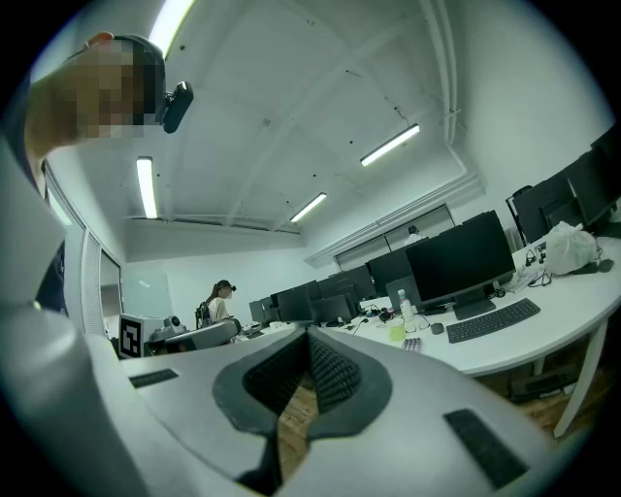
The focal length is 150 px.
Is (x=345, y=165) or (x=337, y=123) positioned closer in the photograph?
(x=337, y=123)

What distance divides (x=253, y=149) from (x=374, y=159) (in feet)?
6.958

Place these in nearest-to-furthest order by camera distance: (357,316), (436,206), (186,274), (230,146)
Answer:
(357,316) → (230,146) → (186,274) → (436,206)

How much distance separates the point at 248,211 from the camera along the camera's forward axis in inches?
145.53

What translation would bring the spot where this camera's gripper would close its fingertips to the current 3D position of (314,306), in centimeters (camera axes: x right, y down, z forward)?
(4.8, 50.6, 136.1)

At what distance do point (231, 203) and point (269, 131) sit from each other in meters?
1.950

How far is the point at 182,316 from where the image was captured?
7.133 ft

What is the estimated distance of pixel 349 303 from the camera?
47.99 inches

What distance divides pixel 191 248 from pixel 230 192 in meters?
1.583

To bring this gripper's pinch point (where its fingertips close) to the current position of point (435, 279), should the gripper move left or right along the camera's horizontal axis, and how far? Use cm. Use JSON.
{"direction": "right", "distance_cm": 65.2}

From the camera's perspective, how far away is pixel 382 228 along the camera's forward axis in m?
3.540

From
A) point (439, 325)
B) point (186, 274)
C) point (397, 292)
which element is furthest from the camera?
point (186, 274)

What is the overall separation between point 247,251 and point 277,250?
984 millimetres

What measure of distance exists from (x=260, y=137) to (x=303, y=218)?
3208mm

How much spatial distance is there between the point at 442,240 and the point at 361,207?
3.550m

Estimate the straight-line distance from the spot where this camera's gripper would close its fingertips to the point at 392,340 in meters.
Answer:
0.795

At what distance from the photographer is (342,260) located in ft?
15.826

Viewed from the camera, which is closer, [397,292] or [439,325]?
[439,325]

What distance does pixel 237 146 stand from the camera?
196.1 centimetres

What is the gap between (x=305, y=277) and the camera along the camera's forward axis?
15.625 ft

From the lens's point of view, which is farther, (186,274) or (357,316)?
(186,274)

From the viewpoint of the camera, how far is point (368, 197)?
145.96 inches

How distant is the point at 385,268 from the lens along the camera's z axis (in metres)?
1.206

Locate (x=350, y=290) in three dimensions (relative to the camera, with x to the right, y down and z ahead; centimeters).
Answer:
(38.7, 37.3, 137.3)

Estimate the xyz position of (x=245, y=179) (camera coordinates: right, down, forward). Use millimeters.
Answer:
(-1349, -1502, 2670)

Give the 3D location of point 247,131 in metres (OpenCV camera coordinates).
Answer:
(-0.974, -1.871, 1.784)

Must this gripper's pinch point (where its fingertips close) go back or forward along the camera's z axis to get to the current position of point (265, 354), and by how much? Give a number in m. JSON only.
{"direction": "back", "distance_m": 0.043}
